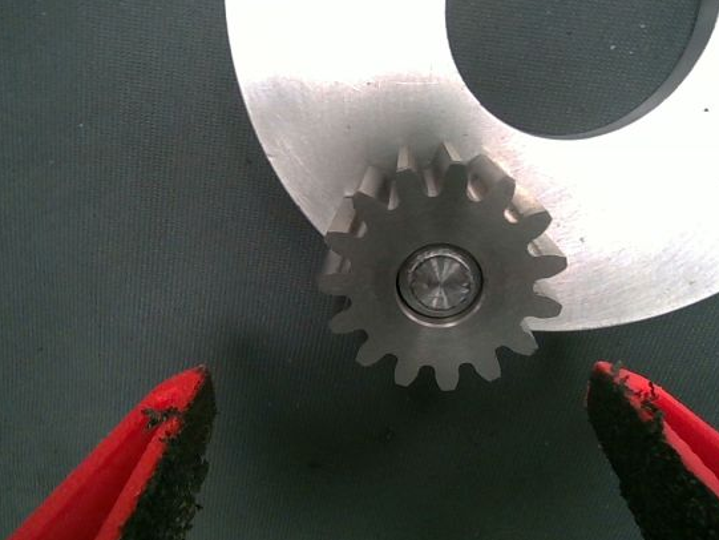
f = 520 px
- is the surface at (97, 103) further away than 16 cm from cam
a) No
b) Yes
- a
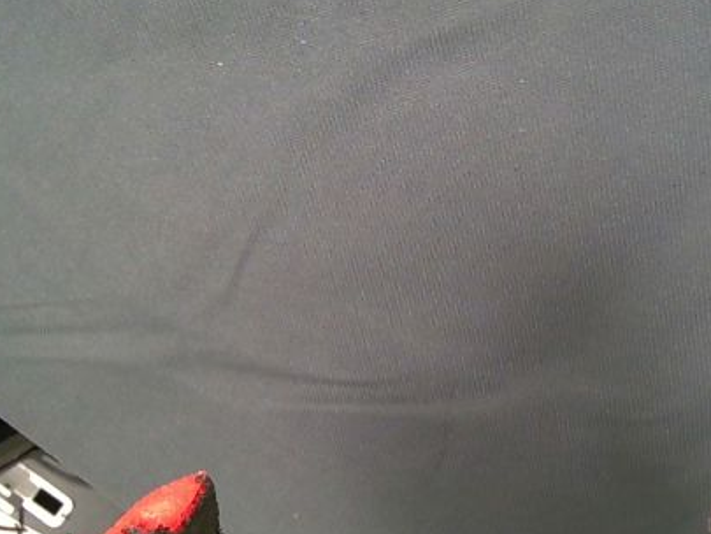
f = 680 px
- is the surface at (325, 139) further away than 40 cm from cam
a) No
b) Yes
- a
